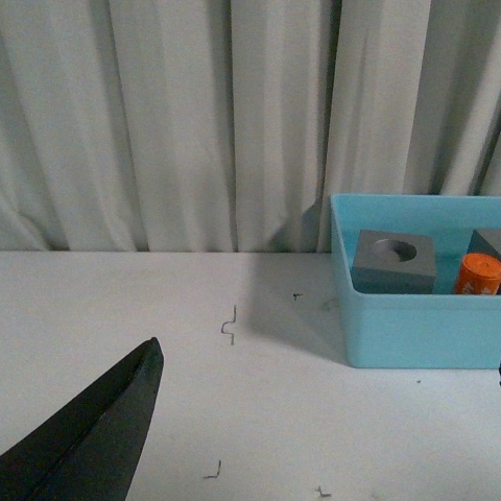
Question: What left-right shift would put the TCP in line with the orange cylinder? (in centimeters)
Answer: right by 20.3

Question: What left-right shift would put the TCP in line with the blue box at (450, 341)? (in centimeters)
Answer: right by 15.8

Question: Is the blue box beyond where the jaws end up after a 20 cm advance along their pointing direction?
Answer: yep

Question: How far forward, along the gripper's axis, is the orange cylinder from the tips of the jaws? (in centimeters) Just the number.
Answer: 30.2

